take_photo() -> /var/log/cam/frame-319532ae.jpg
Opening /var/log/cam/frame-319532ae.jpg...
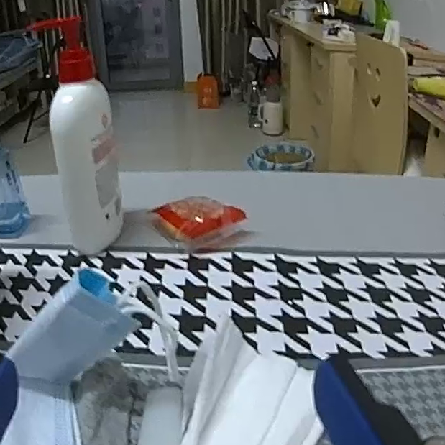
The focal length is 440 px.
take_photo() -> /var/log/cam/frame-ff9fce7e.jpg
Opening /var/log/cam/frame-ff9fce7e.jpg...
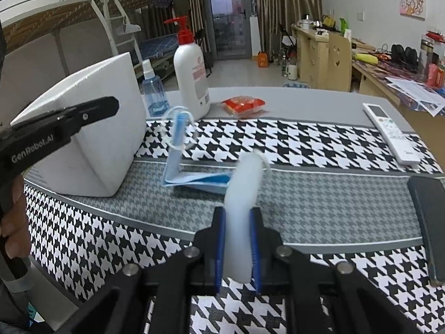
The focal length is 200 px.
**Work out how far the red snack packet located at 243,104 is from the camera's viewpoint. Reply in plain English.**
The red snack packet located at 243,104 sits 0.361 metres from the camera.

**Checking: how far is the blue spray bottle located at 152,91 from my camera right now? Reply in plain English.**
The camera sees the blue spray bottle located at 152,91 at a depth of 0.383 metres.

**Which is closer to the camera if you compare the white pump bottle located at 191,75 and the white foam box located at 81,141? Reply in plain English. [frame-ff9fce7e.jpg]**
Of the white foam box located at 81,141 and the white pump bottle located at 191,75, the one nearer the lens is the white foam box.

